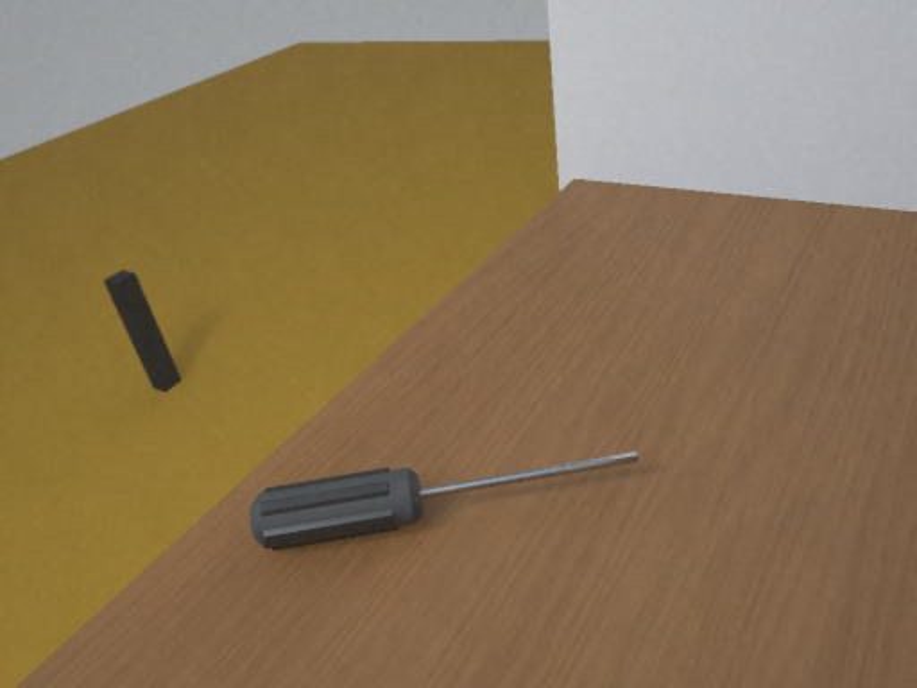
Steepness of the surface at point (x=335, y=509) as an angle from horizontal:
54 deg
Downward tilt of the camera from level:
34 deg
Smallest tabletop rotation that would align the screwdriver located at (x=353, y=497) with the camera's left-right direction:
6 deg
